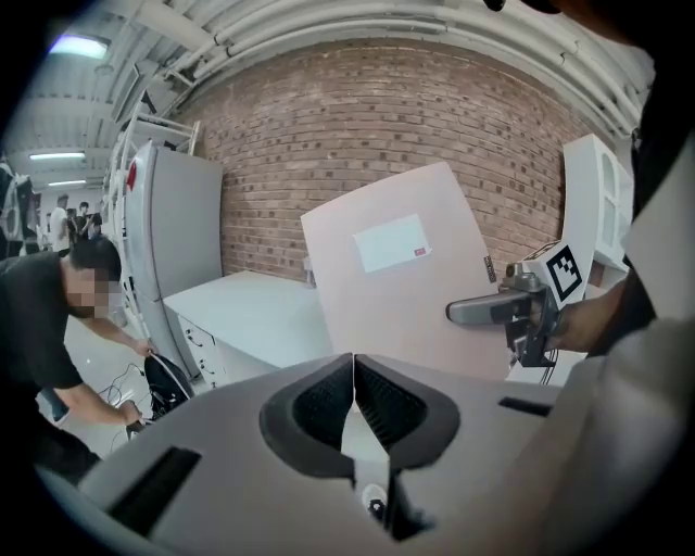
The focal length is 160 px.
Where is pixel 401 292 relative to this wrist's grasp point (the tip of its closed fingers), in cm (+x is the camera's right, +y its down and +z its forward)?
(5.8, -3.2, 9.2)

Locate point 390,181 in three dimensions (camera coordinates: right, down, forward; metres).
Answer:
(0.058, -0.132, 0.208)

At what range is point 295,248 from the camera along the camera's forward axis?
961 mm

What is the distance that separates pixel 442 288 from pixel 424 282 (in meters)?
0.024

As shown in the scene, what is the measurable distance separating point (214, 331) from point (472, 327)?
0.707 metres

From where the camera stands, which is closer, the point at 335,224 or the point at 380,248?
the point at 380,248

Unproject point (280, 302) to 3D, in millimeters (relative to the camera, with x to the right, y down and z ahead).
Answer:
(-321, 126, 732)

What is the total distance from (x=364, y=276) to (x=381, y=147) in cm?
85.0

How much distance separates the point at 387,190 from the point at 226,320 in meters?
0.685

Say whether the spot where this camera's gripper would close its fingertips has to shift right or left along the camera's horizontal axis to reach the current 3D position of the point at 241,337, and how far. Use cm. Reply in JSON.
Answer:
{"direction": "left", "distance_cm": 36.8}

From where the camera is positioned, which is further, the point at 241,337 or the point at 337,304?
the point at 241,337

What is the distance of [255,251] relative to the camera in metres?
1.030

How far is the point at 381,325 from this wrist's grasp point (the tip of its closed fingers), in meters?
0.106

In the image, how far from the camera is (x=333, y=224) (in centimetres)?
23.2

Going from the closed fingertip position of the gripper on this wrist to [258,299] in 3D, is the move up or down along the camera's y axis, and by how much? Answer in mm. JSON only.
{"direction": "down", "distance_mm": 61}

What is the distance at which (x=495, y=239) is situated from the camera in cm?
70.2

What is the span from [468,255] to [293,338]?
531 millimetres

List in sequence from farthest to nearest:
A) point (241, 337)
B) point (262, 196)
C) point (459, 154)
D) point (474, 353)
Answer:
point (262, 196) > point (459, 154) > point (241, 337) > point (474, 353)

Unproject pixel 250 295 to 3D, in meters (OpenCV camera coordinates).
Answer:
(-0.499, 0.102, 0.754)

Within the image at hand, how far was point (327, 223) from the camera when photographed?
0.235 m

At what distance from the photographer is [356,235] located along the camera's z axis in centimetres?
22.0

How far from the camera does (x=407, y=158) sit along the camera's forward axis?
2.316ft

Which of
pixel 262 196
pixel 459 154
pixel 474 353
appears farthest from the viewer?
pixel 262 196

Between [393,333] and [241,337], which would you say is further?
[241,337]

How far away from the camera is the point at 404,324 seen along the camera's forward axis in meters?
0.200

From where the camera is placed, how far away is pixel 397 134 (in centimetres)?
67.9

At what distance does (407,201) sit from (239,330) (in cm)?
62.6
